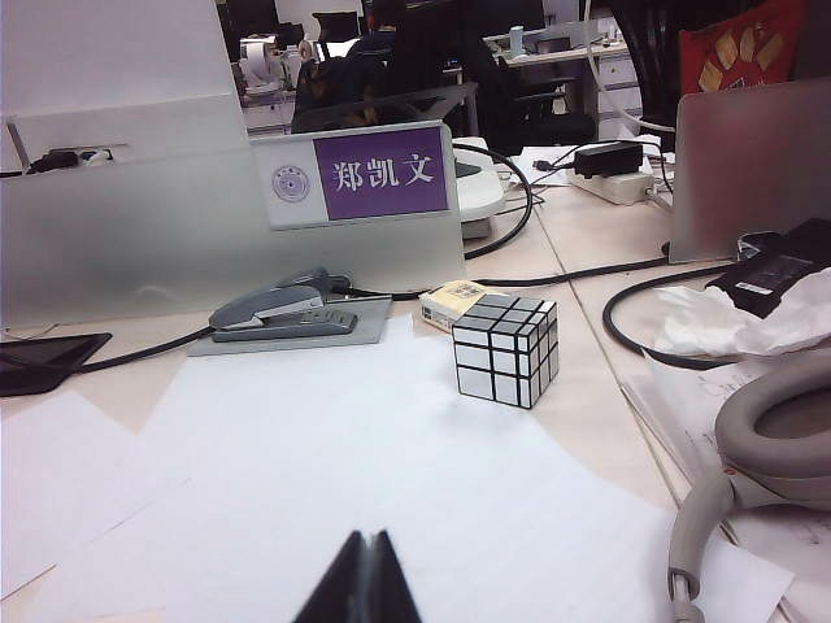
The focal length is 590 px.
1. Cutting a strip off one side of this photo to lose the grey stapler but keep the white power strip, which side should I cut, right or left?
left
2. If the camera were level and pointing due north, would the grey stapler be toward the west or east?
west
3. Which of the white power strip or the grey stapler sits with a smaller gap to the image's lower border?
the grey stapler
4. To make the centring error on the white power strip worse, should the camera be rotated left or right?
left
